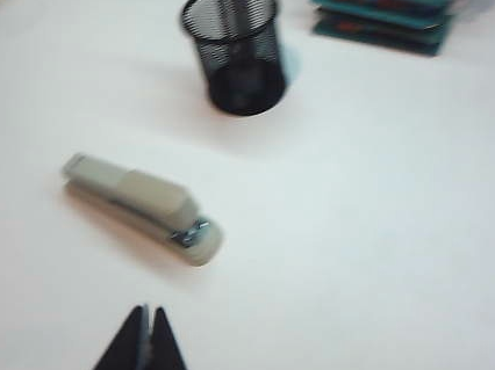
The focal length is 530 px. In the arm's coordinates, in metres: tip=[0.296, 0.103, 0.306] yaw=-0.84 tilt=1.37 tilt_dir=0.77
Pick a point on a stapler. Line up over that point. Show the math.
Stapler: pixel (143, 201)
Going straight down, the gripper lands: below the picture
Gap right in the picture ≈ -0.085 m
Gap up in the picture ≈ 0.204 m
Picture right, in the arm's axes = (cos(yaw), sin(yaw)) = (cos(-0.84), sin(-0.84)) = (0.667, -0.745)
Picture up, in the arm's axes = (-sin(yaw), cos(yaw)) = (0.745, 0.667)
Move = gap right × picture right + gap up × picture up = -0.085 × (0.667, -0.745) + 0.204 × (0.745, 0.667) = (0.095, 0.199) m
New position = tip + move = (0.296, 0.103) + (0.095, 0.199) = (0.391, 0.302) m
Distance to move = √(0.095² + 0.199²) = 0.221 m
Lined up before moving (within 0.02 m)? 0.221 ≥ 0.02, so no
